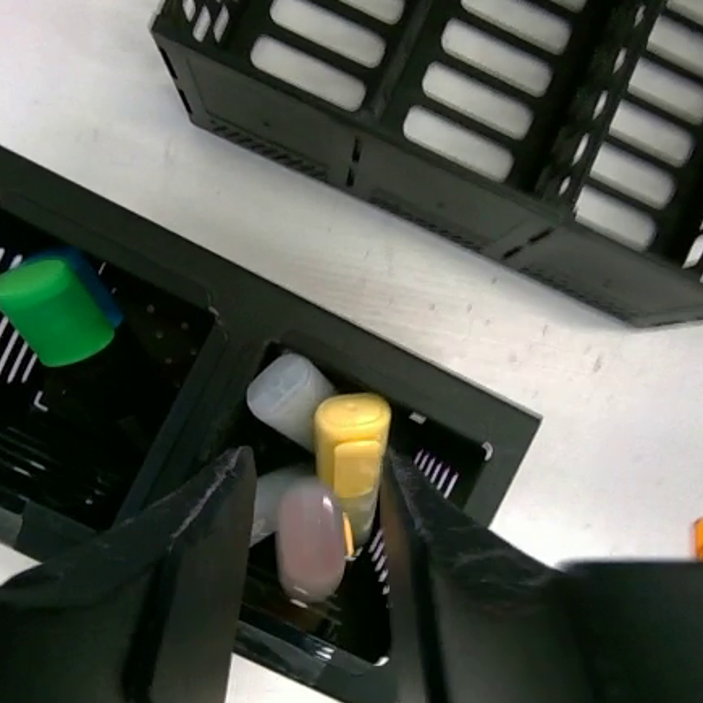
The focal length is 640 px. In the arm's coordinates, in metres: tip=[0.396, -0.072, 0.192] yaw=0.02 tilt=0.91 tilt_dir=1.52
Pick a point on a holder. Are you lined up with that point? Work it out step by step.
Holder: pixel (238, 307)
Going straight down, the gripper lands at: (309, 450)
Error right in the image ≈ -0.021 m
Error up in the image ≈ 0.043 m
Image right, in the arm's axes = (cos(yaw), sin(yaw)) = (cos(0.02), sin(0.02)) = (1.000, 0.020)
Image up, in the arm's axes = (-sin(yaw), cos(yaw)) = (-0.020, 1.000)
Move = error right × image right + error up × image up = -0.021 × (1.000, 0.020) + 0.043 × (-0.020, 1.000) = (-0.022, 0.043) m
Goal = tip + move = (0.396, -0.072) + (-0.022, 0.043) = (0.374, -0.029) m
Length of the move = √((-0.022)² + 0.043²) = 0.048 m
Lined up (within 0.02 m)? 0.048 ≥ 0.02, so no
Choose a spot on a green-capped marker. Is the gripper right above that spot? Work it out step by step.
Green-capped marker: pixel (54, 307)
Going straight down, the gripper lands at: (309, 450)
Error right in the image ≈ -0.080 m
Error up in the image ≈ 0.045 m
Image right, in the arm's axes = (cos(yaw), sin(yaw)) = (cos(0.02), sin(0.02)) = (1.000, 0.020)
Image up, in the arm's axes = (-sin(yaw), cos(yaw)) = (-0.020, 1.000)
Move = error right × image right + error up × image up = -0.080 × (1.000, 0.020) + 0.045 × (-0.020, 1.000) = (-0.081, 0.043) m
Goal = tip + move = (0.396, -0.072) + (-0.081, 0.043) = (0.315, -0.029) m
Length of the move = √((-0.081)² + 0.043²) = 0.092 m
Lined up (within 0.02 m)? 0.092 ≥ 0.02, so no
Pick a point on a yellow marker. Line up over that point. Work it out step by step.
Yellow marker: pixel (351, 440)
Going straight down, the gripper lands at: (309, 450)
Error right in the image ≈ 0.013 m
Error up in the image ≈ 0.004 m
Image right, in the arm's axes = (cos(yaw), sin(yaw)) = (cos(0.02), sin(0.02)) = (1.000, 0.020)
Image up, in the arm's axes = (-sin(yaw), cos(yaw)) = (-0.020, 1.000)
Move = error right × image right + error up × image up = 0.013 × (1.000, 0.020) + 0.004 × (-0.020, 1.000) = (0.013, 0.004) m
Goal = tip + move = (0.396, -0.072) + (0.013, 0.004) = (0.409, -0.068) m
Length of the move = √(0.013² + 0.004²) = 0.014 m
Lined up to begin with (within 0.02 m)? 0.014 < 0.02, so yes
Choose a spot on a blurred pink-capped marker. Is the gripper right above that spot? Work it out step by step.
Blurred pink-capped marker: pixel (309, 547)
Going straight down, the gripper lands at: (309, 450)
Error right in the image ≈ 0.000 m
Error up in the image ≈ -0.030 m
Image right, in the arm's axes = (cos(yaw), sin(yaw)) = (cos(0.02), sin(0.02)) = (1.000, 0.020)
Image up, in the arm's axes = (-sin(yaw), cos(yaw)) = (-0.020, 1.000)
Move = error right × image right + error up × image up = 0.000 × (1.000, 0.020) + (-0.030) × (-0.020, 1.000) = (0.001, -0.030) m
Goal = tip + move = (0.396, -0.072) + (0.001, -0.030) = (0.397, -0.102) m
Length of the move = √(0.001² + (-0.030)²) = 0.030 m
Lined up (within 0.02 m)? 0.030 ≥ 0.02, so no
